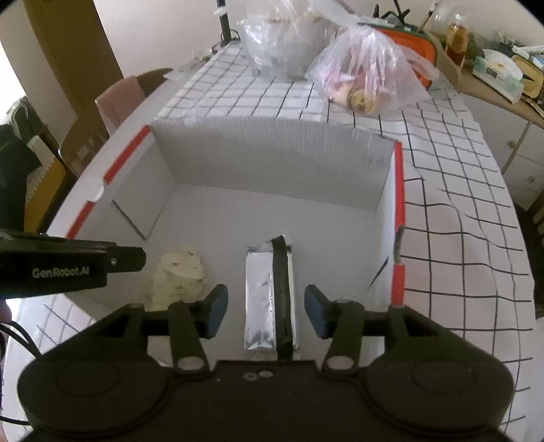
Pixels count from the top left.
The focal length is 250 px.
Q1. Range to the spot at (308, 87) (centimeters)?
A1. 45.6 cm

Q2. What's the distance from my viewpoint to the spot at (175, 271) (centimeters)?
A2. 22.3 cm

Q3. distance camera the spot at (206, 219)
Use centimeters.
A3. 30.7 cm

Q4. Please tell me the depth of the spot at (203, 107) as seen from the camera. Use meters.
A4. 0.463 m

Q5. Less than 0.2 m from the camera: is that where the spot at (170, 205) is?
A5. no

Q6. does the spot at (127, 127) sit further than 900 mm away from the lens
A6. no

